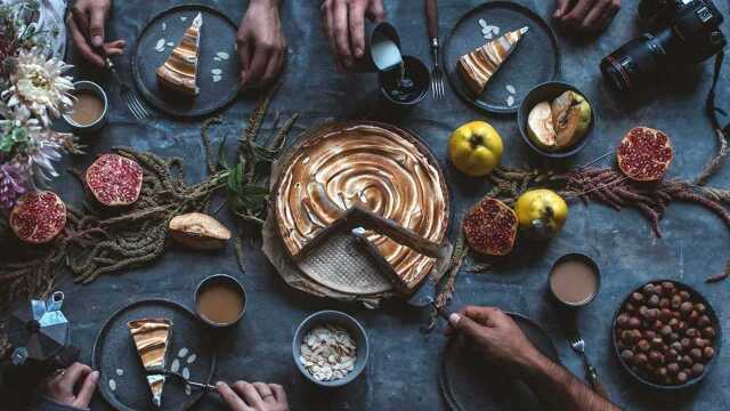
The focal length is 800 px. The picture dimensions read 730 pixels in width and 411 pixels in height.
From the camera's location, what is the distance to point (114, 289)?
2436 millimetres

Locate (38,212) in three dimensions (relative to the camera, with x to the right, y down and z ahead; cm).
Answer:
(-98, 2, 238)

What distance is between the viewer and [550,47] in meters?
2.67

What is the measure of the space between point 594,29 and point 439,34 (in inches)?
20.4

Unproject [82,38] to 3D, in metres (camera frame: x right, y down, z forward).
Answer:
(-0.89, -0.52, 2.50)

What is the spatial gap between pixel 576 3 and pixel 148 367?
5.85ft

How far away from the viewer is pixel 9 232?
240 centimetres

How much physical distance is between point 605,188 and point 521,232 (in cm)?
32

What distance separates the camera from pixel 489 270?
2.50 metres

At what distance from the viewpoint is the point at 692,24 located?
249cm

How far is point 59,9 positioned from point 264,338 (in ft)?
4.00

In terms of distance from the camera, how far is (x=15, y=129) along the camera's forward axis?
190cm

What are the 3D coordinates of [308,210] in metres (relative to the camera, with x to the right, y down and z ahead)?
(-0.17, 0.02, 2.47)

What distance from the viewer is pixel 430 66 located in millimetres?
2643

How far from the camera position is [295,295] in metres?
2.46

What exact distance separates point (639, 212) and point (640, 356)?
0.47 metres

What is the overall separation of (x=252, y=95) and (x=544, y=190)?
3.21 ft

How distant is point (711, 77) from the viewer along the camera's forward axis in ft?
8.77
